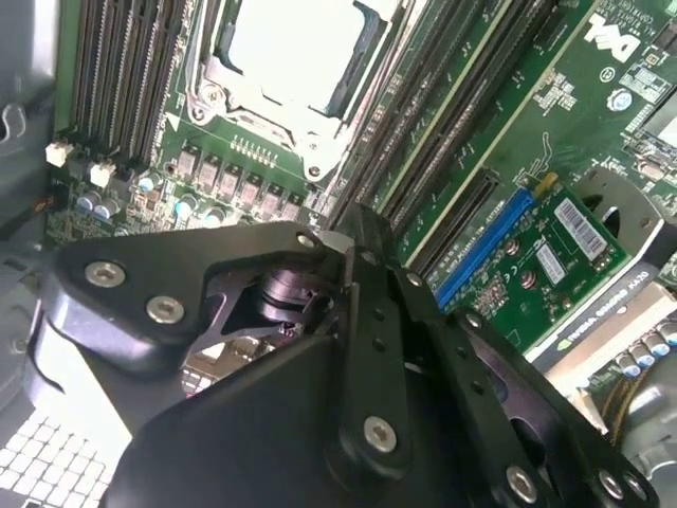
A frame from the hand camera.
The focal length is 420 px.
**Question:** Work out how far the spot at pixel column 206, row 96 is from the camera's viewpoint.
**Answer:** The spot at pixel column 206, row 96 appears at a camera distance of 171 millimetres.

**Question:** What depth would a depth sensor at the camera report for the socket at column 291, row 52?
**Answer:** The camera sees the socket at column 291, row 52 at a depth of 157 millimetres.

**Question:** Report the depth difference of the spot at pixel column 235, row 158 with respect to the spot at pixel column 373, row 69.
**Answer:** From the camera, the spot at pixel column 235, row 158 is more distant than the spot at pixel column 373, row 69 by 30 millimetres.

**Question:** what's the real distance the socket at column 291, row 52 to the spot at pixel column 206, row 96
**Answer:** distance from the socket at column 291, row 52 to the spot at pixel column 206, row 96 is roughly 41 millimetres

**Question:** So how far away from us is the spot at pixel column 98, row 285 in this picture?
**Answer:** The distance from the camera to the spot at pixel column 98, row 285 is 72 millimetres.

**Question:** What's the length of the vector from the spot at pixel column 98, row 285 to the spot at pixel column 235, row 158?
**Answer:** Taking depth into account, the spot at pixel column 98, row 285 and the spot at pixel column 235, row 158 are 128 millimetres apart.

